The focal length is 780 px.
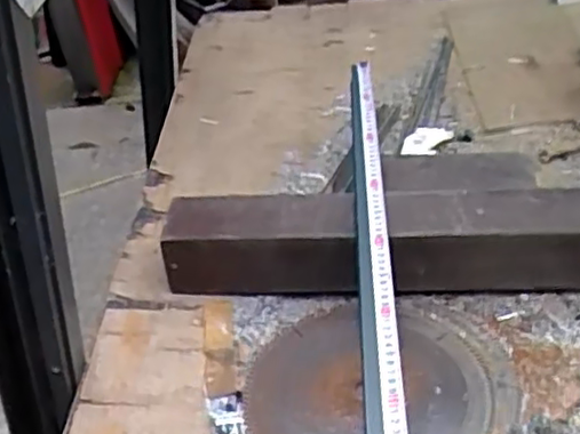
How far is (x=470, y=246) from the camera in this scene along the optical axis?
833mm

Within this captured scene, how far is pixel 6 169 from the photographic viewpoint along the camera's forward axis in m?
0.620

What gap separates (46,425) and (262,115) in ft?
1.974

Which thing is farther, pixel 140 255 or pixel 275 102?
pixel 275 102

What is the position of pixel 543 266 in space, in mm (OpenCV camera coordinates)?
(277, 54, 846)

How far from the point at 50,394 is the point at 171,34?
682 mm

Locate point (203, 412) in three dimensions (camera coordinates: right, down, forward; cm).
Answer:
(-8.5, 19.1, 76.2)

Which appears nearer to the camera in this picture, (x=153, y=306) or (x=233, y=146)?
(x=153, y=306)

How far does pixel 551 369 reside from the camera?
793mm

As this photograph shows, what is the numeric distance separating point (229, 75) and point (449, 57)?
0.367m

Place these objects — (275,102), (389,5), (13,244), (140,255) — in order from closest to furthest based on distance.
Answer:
(13,244)
(140,255)
(275,102)
(389,5)

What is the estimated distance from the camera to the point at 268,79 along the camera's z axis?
1.264m

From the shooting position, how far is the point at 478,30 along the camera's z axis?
132.4 centimetres

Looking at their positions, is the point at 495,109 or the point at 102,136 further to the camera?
the point at 102,136

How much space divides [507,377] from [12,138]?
511mm

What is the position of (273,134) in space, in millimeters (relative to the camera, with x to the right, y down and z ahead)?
(-24, -125, 1174)

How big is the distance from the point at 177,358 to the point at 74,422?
12.2 centimetres

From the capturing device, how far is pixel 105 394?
774 mm

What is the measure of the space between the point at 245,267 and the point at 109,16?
1.909 metres

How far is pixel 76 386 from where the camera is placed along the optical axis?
0.783 m

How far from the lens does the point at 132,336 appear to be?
0.831 metres

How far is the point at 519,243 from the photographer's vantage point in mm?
827

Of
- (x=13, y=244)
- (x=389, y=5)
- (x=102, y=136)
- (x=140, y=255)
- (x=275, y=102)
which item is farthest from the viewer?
(x=102, y=136)
